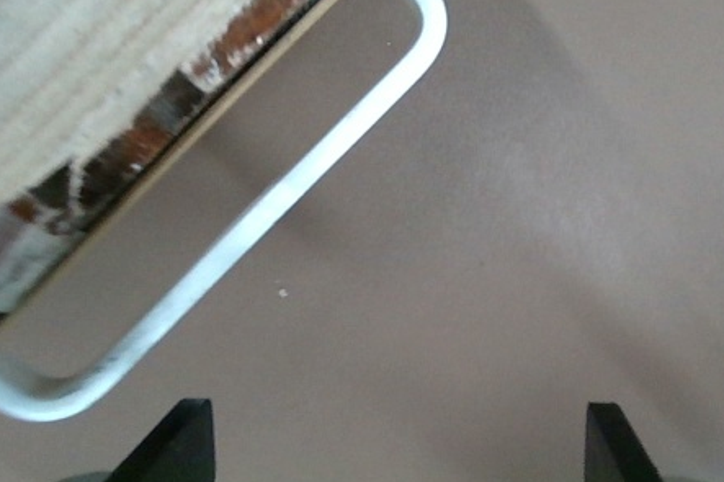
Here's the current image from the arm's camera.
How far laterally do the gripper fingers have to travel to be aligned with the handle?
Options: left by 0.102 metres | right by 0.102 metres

left by 0.102 metres

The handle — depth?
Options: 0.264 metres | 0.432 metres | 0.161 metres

0.161 metres

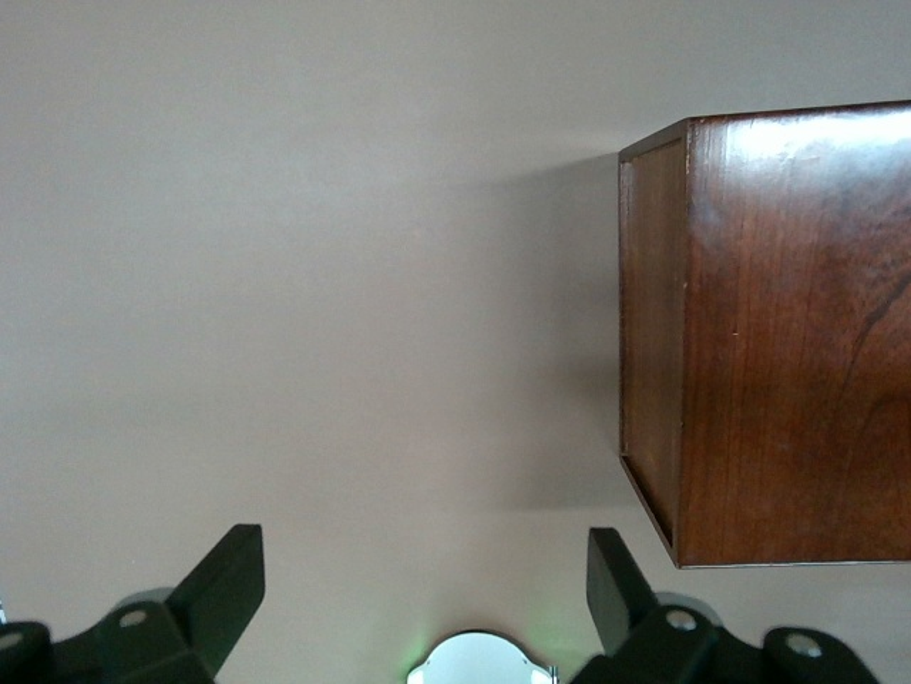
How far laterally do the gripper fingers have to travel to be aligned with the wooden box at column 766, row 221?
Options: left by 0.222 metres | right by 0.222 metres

right by 0.222 metres

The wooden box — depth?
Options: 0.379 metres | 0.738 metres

0.379 metres

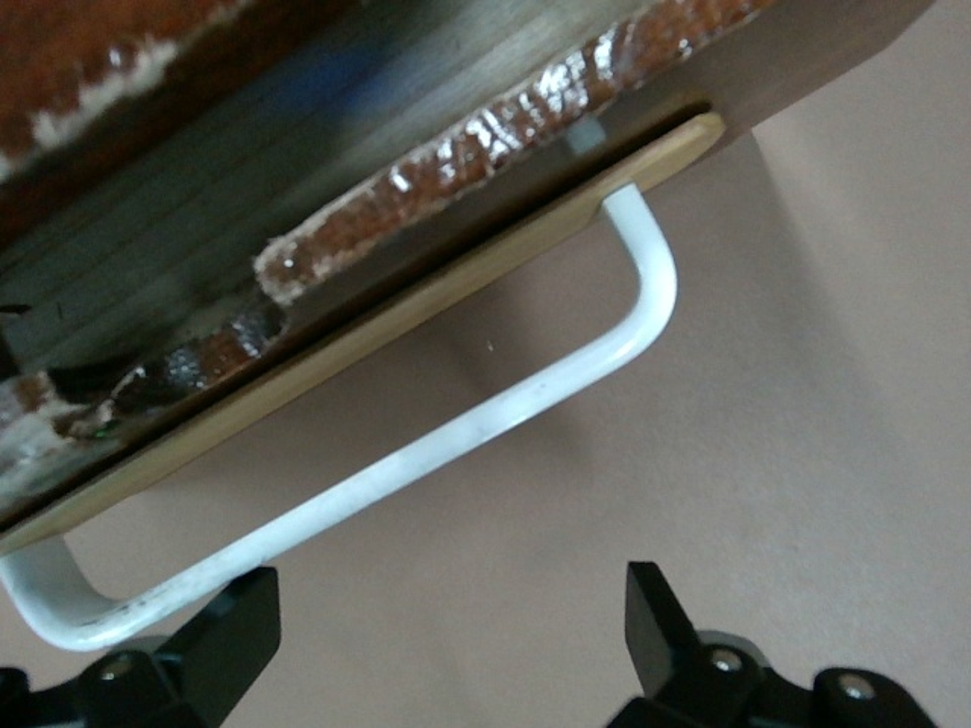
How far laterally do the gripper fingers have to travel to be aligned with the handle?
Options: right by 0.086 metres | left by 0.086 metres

left by 0.086 metres

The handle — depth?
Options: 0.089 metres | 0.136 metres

0.136 metres

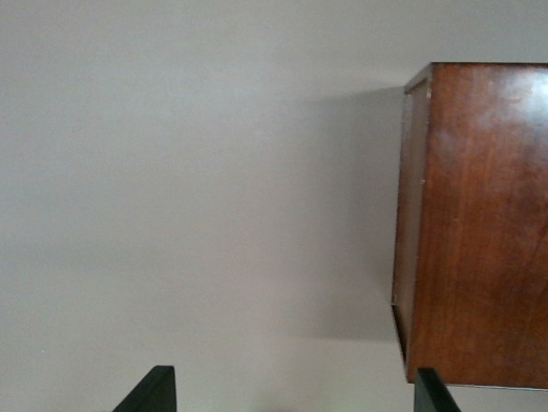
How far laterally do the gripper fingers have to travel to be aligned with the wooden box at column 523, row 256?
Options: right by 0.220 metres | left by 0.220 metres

right by 0.220 metres

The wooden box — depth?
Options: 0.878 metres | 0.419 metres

0.419 metres

